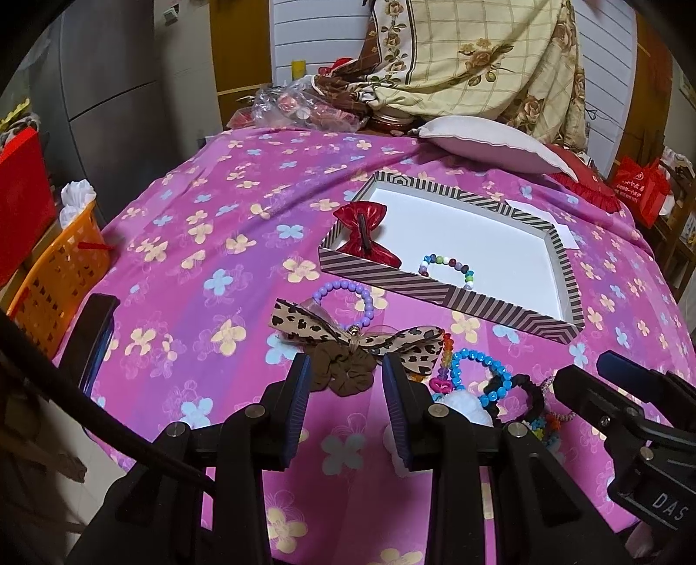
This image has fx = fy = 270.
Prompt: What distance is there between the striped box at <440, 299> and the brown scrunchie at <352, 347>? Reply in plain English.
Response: The distance from the striped box at <440, 299> to the brown scrunchie at <352, 347> is 117mm.

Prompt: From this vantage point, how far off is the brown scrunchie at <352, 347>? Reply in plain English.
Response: The camera's distance to the brown scrunchie at <352, 347> comes out to 220mm.

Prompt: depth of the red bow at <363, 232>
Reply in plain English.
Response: Seen from the camera, the red bow at <363, 232> lies at a depth of 306mm.

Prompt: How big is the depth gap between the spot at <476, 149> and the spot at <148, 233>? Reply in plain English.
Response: Measured from the camera, the spot at <476, 149> sits behind the spot at <148, 233> by 105mm.

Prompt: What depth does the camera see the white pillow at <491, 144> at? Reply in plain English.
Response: Measured from the camera, the white pillow at <491, 144> is 454mm away.

